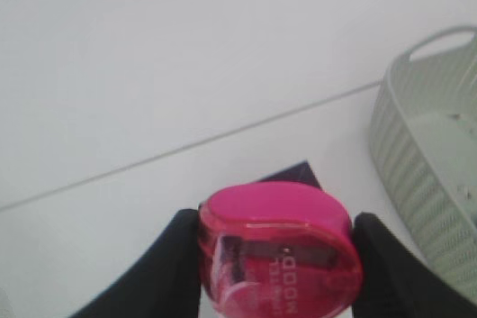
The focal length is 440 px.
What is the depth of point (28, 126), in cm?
36.3
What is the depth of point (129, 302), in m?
0.077
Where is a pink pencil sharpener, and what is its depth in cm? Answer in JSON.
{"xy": [277, 255], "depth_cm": 10.3}
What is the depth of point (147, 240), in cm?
32.7
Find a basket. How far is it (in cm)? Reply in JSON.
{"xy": [413, 160], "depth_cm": 31.0}
